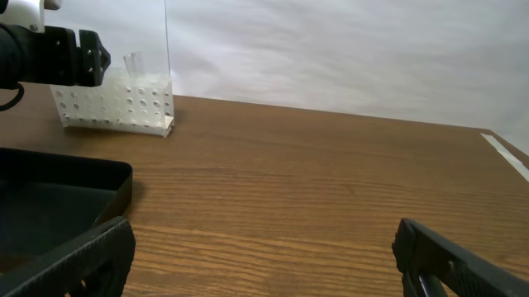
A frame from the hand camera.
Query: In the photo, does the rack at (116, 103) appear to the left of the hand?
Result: Yes
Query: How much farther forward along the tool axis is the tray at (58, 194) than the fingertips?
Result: 18.6cm
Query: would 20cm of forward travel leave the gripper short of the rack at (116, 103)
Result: Yes
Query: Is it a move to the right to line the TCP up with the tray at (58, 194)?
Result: No
